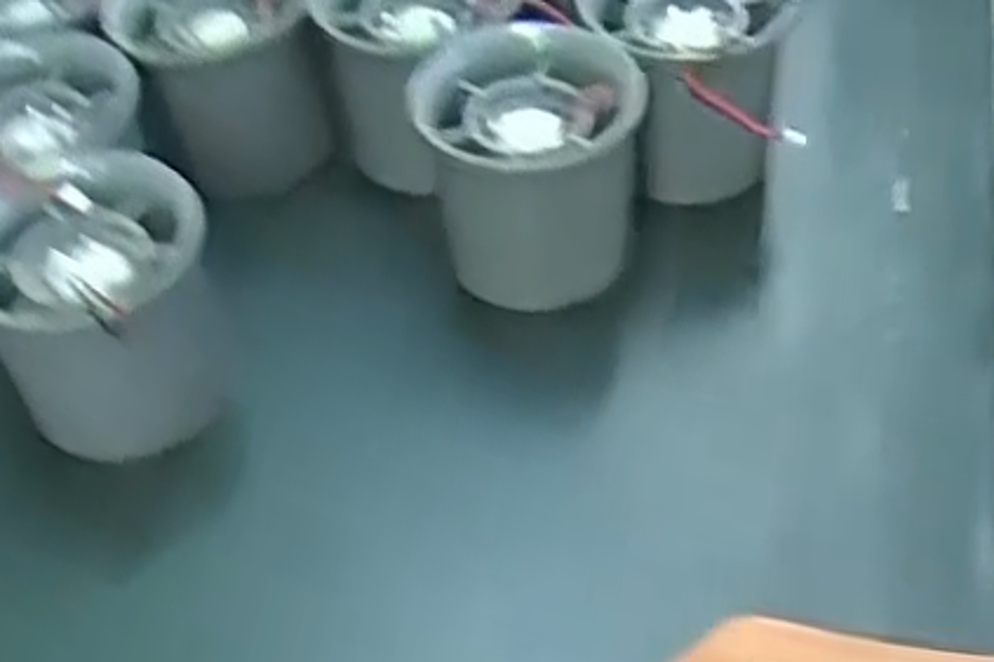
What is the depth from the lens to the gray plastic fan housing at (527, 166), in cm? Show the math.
Edge pixels: (531, 21), (531, 313)
True size across the line of sight ≈ 7.5 cm
Apparent size = 313 - 21 = 292 px
Focal length ≈ 1380 px
Distance = focal length · true size / apparent size = 1380 · 7.5 / 292 = 35.4 cm
